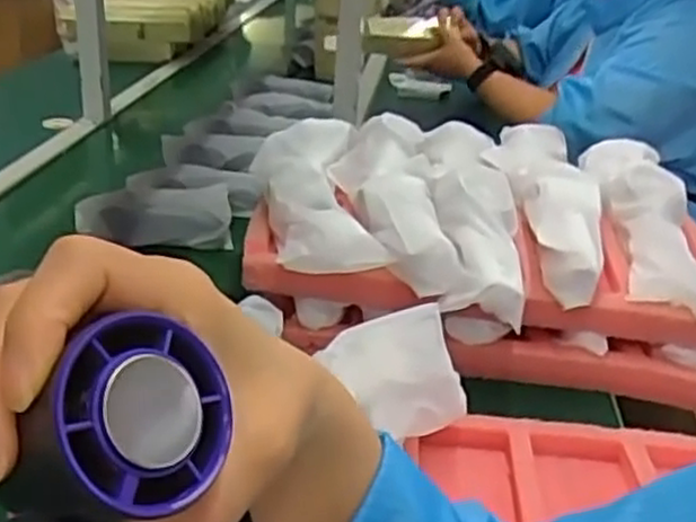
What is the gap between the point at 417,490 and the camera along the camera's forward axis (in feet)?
1.10

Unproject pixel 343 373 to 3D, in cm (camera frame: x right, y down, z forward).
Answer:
(-0.3, 7.2, 52.8)

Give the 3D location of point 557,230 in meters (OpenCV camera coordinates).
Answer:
(0.175, -0.025, 0.711)

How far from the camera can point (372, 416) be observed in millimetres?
544

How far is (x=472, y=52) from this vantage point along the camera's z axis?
1412 mm

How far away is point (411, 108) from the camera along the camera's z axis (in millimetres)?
1618

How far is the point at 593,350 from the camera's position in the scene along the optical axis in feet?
2.39

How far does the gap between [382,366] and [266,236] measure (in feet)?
0.76

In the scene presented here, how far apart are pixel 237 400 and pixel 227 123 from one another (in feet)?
3.33

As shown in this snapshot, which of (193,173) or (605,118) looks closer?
(193,173)

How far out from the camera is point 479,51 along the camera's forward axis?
57.04 inches

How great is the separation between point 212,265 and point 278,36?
1.61 meters

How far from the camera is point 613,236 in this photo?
0.80 meters

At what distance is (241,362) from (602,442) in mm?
446

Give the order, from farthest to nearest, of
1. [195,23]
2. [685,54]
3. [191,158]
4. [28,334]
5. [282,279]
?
[195,23] → [685,54] → [191,158] → [282,279] → [28,334]

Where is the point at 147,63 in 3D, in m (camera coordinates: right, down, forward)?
(-0.425, -0.418, 1.725)

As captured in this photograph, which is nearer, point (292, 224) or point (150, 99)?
point (292, 224)

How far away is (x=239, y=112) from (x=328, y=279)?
62.8 centimetres

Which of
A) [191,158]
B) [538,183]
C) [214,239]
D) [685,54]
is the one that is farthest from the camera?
[685,54]

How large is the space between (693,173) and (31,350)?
135.3 centimetres

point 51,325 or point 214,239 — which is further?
point 214,239

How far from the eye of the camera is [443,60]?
1.40 m

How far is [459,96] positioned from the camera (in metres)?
1.61
